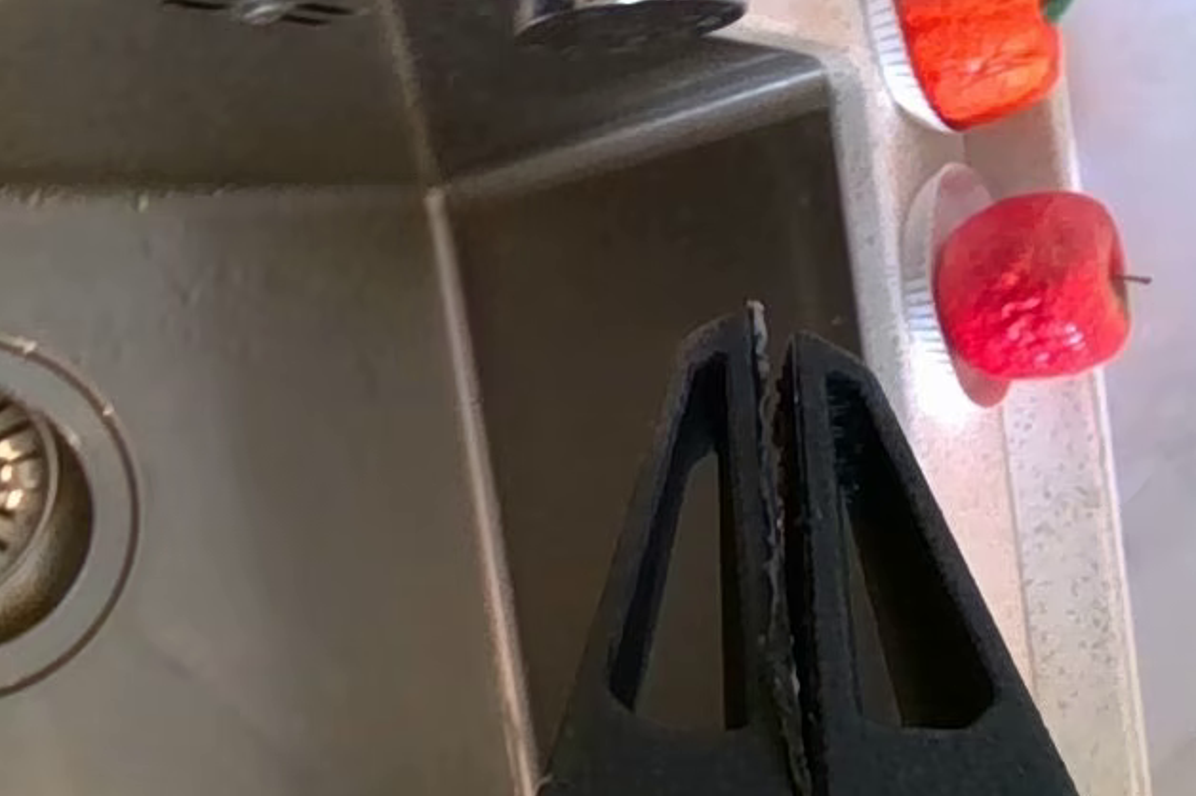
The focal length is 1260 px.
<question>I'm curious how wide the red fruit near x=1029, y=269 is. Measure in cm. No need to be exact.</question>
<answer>roughly 7 cm</answer>
